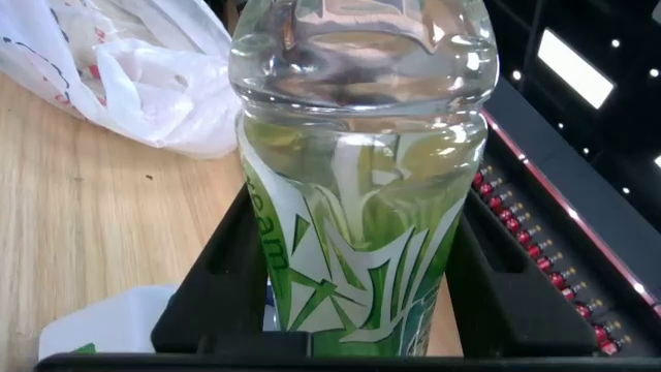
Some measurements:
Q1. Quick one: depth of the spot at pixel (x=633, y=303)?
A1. It's about 201.8 cm away.

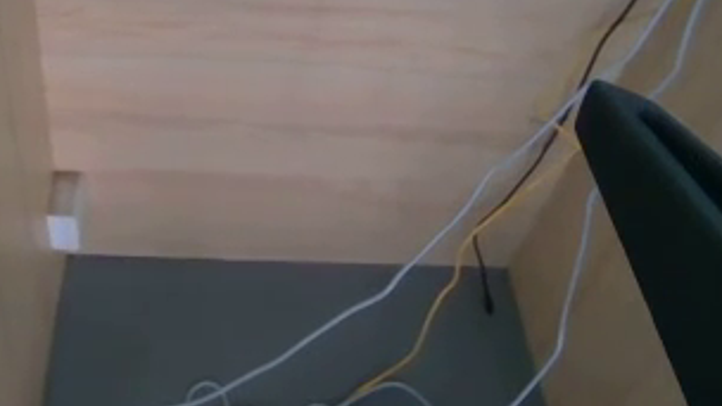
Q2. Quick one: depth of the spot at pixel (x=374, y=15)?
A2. It's about 94.1 cm away.

